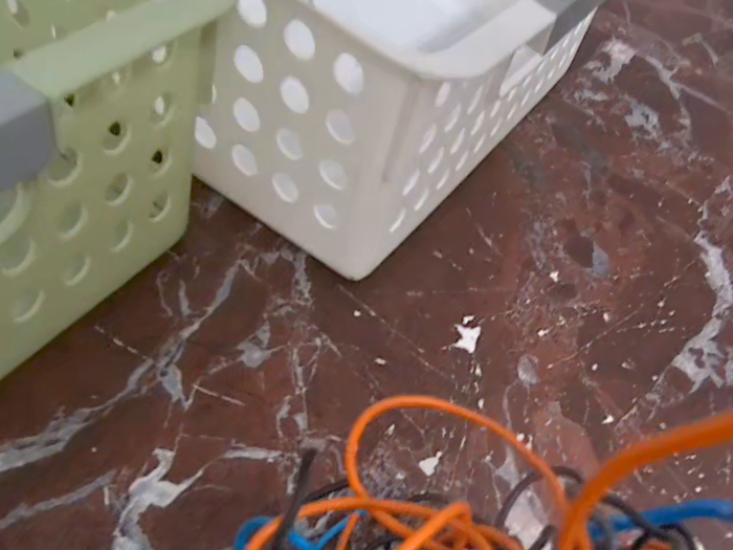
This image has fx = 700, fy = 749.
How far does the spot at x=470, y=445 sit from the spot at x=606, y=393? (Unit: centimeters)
5.8 centimeters
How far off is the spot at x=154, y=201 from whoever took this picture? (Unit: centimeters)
21.6 centimeters
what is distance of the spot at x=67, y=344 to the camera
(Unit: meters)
0.209 meters
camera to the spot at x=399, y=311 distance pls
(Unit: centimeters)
23.9 centimeters
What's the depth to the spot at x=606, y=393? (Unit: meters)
0.234 meters
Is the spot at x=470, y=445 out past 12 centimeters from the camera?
yes
